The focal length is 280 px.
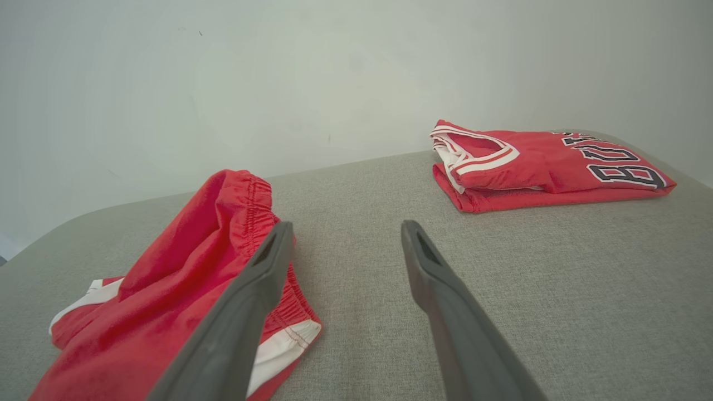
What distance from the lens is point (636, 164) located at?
25.0 centimetres

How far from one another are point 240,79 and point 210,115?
0.105 m

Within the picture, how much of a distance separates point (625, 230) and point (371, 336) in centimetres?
22.1

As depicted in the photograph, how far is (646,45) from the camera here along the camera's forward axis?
438 millimetres

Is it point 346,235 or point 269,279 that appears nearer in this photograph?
point 269,279

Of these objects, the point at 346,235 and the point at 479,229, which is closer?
the point at 479,229

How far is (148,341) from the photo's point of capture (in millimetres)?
160

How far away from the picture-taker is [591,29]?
1.430 ft

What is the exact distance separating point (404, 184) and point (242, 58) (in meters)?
0.395

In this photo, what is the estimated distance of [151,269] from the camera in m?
0.205

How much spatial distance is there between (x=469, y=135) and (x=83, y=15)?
2.330 feet

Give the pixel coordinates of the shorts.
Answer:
[184,278]

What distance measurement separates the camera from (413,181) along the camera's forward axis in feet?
1.103

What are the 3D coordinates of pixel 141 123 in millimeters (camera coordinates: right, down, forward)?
(-465, -160, 578)

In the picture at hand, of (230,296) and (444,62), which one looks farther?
(444,62)

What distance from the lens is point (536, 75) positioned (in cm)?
48.1

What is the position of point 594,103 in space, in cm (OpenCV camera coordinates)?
(44.6, -17.8, 49.7)

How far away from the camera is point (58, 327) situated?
212mm
